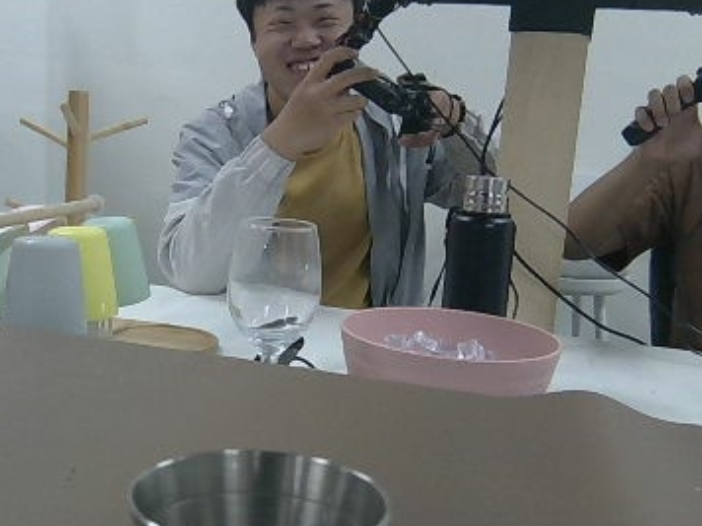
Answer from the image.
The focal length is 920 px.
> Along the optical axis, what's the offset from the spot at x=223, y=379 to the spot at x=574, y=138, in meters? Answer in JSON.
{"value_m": 0.58}
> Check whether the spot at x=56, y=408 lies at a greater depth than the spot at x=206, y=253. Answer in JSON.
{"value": false}
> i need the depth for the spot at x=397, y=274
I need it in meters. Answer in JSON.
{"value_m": 1.43}
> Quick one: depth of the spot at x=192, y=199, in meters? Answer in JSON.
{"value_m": 1.48}
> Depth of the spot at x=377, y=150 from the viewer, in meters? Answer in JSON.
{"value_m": 1.41}
